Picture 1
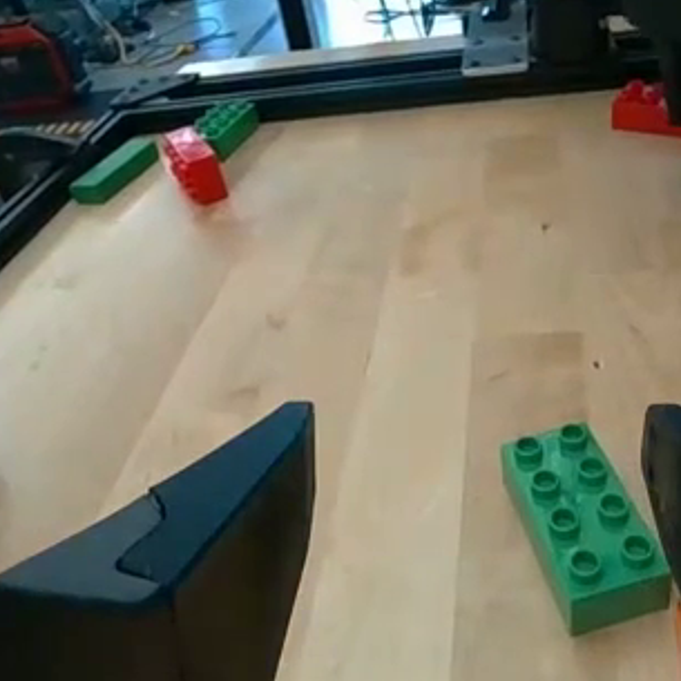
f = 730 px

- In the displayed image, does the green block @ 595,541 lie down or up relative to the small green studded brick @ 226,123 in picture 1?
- down
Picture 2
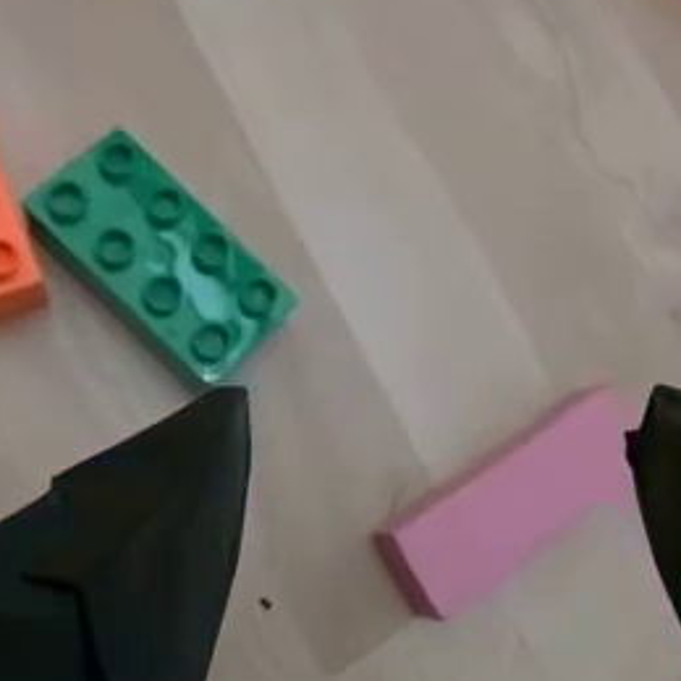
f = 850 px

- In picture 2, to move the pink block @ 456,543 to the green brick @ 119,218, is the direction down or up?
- up
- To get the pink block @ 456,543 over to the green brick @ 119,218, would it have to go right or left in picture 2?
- left
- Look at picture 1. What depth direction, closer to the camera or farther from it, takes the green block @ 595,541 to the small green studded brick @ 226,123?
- farther
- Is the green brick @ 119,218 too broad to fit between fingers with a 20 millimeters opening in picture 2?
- yes
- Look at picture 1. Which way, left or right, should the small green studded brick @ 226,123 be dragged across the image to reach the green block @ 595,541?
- right
